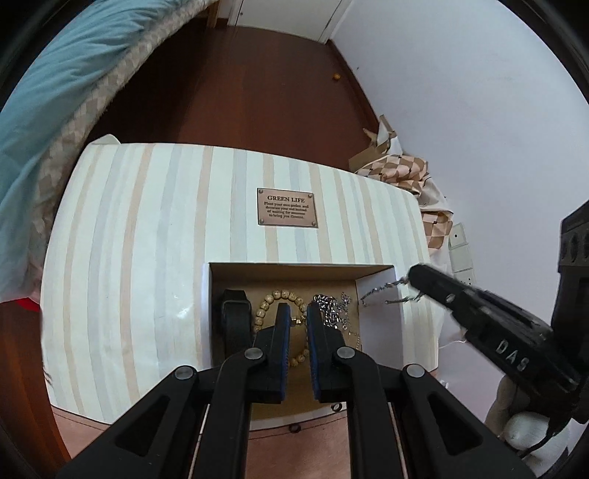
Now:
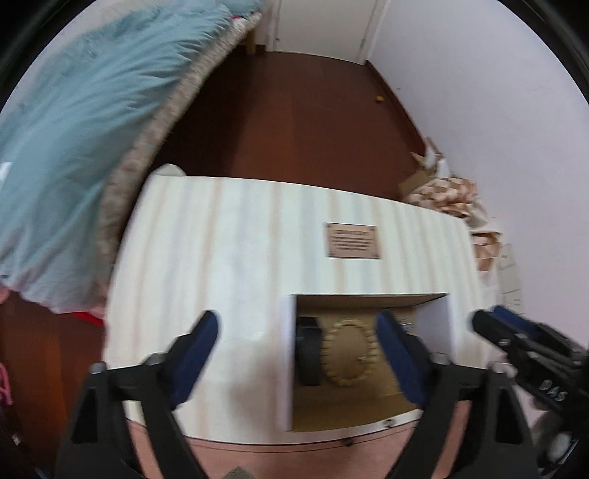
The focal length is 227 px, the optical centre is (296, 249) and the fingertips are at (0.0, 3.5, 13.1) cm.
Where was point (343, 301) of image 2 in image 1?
[273, 271]
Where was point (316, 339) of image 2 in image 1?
[239, 314]
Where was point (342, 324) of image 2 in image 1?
[273, 297]
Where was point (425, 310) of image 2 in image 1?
[369, 284]
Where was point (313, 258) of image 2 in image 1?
[243, 226]
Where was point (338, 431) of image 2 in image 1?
[279, 419]
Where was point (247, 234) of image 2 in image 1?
[174, 200]
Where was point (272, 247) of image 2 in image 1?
[200, 214]
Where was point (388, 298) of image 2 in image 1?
[325, 268]
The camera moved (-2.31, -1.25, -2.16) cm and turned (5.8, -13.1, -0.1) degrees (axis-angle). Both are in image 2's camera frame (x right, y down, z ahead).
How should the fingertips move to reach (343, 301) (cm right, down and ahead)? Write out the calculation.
Match in image 1: (273, 271)
Lens distortion: too large to triangulate
Depth by eye ≈ 21.3 cm
Right of the camera ≈ 4.6 cm
Down from the camera ≈ 5.0 cm
From the fingertips = (right, down, depth) - fingertips = (4.6, 5.0, 21.3) - (0.0, 3.5, 13.1) = (4.6, 1.5, 8.2) cm
Between the fingers? no
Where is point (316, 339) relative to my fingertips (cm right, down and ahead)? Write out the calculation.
Match in image 1: (239, 314)
Lens distortion: too large to triangulate
Depth by eye ≈ 19.3 cm
Right of the camera ≈ 1.8 cm
Down from the camera ≈ 8.1 cm
From the fingertips = (right, down, depth) - fingertips = (1.8, 8.1, 19.3) - (0.0, 3.5, 13.1) = (1.8, 4.6, 6.2) cm
Between the fingers? no
